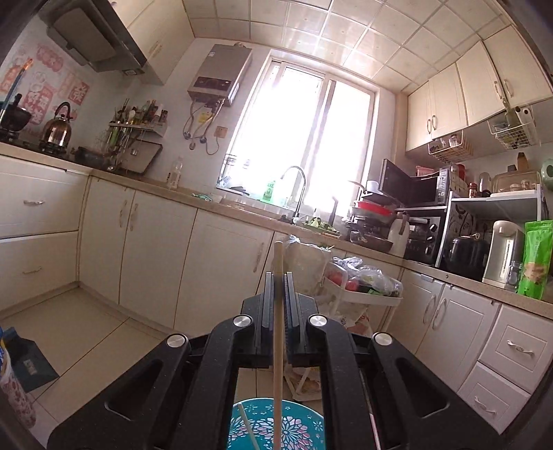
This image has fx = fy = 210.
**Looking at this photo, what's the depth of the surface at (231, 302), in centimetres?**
98.0 cm

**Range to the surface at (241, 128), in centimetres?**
157.2 cm

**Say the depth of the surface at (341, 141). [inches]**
65.7 in

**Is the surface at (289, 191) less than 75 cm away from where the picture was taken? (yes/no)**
no

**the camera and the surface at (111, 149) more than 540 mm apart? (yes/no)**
yes

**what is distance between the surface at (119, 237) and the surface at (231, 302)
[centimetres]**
69.9 cm

